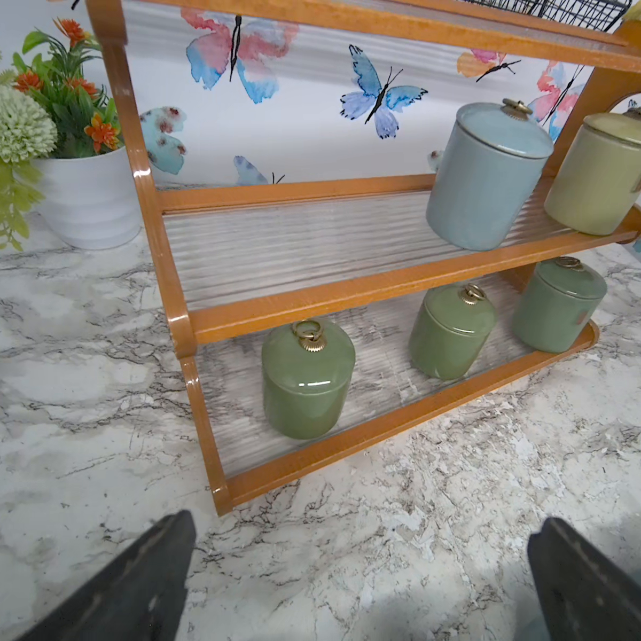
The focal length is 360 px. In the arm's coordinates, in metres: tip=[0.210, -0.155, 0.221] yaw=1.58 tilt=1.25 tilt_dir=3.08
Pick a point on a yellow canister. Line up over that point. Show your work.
Yellow canister: pixel (618, 148)
Going straight down, the gripper lands at: (297, 635)
Offset right in the image ≈ 0.234 m
Offset up in the image ≈ 0.299 m
Image right, in the arm's axes = (cos(yaw), sin(yaw)) = (cos(1.58), sin(1.58)) = (-0.009, 1.000)
Image up, in the arm's axes = (-sin(yaw), cos(yaw)) = (-1.000, -0.009)
Move = offset right × image right + offset up × image up = 0.234 × (-0.009, 1.000) + 0.299 × (-1.000, -0.009) = (-0.301, 0.231) m
New position = tip + move = (0.210, -0.155) + (-0.301, 0.231) = (-0.091, 0.076) m
Distance to move = √((-0.301)² + 0.231²) = 0.379 m
Lined up already (within 0.02 m)? 0.379 ≥ 0.02, so no
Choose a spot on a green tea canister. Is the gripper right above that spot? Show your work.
Green tea canister: pixel (565, 290)
Going straight down, the gripper lands at: (297, 635)
Offset right in the image ≈ 0.250 m
Offset up in the image ≈ 0.267 m
Image right, in the arm's axes = (cos(yaw), sin(yaw)) = (cos(1.58), sin(1.58)) = (-0.009, 1.000)
Image up, in the arm's axes = (-sin(yaw), cos(yaw)) = (-1.000, -0.009)
Move = offset right × image right + offset up × image up = 0.250 × (-0.009, 1.000) + 0.267 × (-1.000, -0.009) = (-0.269, 0.248) m
New position = tip + move = (0.210, -0.155) + (-0.269, 0.248) = (-0.059, 0.093) m
Distance to move = √((-0.269)² + 0.248²) = 0.366 m
Lined up (within 0.02 m)? 0.366 ≥ 0.02, so no
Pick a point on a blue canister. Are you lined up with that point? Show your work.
Blue canister: pixel (498, 152)
Going straight down, the gripper lands at: (297, 635)
Offset right in the image ≈ 0.100 m
Offset up in the image ≈ 0.234 m
Image right, in the arm's axes = (cos(yaw), sin(yaw)) = (cos(1.58), sin(1.58)) = (-0.009, 1.000)
Image up, in the arm's axes = (-sin(yaw), cos(yaw)) = (-1.000, -0.009)
Move = offset right × image right + offset up × image up = 0.100 × (-0.009, 1.000) + 0.234 × (-1.000, -0.009) = (-0.235, 0.098) m
New position = tip + move = (0.210, -0.155) + (-0.235, 0.098) = (-0.025, -0.057) m
Distance to move = √((-0.235)² + 0.098²) = 0.255 m
Lined up (within 0.02 m)? 0.255 ≥ 0.02, so no
